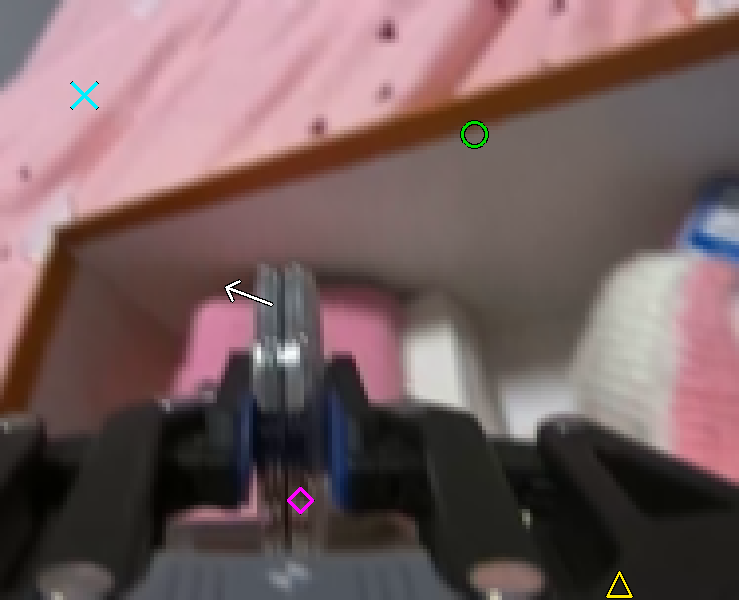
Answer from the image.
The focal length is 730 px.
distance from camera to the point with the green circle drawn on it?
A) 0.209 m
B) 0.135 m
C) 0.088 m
A)

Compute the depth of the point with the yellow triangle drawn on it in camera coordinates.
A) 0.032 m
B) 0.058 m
B)

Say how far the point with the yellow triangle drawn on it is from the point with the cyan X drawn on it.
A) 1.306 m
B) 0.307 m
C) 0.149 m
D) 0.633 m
D)

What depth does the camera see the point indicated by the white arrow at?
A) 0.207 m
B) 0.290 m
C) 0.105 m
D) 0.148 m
B)

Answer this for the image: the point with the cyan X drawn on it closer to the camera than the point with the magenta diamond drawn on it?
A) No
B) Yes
A)

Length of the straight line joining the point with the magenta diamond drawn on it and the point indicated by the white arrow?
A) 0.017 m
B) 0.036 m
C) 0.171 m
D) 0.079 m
C)

